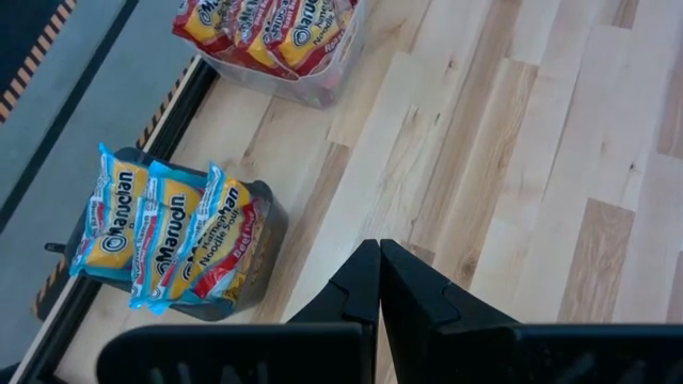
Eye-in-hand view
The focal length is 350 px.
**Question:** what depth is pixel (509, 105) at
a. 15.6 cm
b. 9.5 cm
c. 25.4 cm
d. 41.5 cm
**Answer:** d. 41.5 cm

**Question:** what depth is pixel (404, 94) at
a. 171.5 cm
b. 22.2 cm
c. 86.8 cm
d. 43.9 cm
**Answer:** d. 43.9 cm

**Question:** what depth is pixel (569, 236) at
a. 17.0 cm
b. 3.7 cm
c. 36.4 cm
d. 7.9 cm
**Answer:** c. 36.4 cm

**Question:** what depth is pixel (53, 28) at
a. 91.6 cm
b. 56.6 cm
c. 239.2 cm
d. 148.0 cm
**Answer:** d. 148.0 cm

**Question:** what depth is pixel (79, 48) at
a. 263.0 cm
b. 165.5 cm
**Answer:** b. 165.5 cm

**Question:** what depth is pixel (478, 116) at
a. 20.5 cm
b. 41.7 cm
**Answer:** b. 41.7 cm

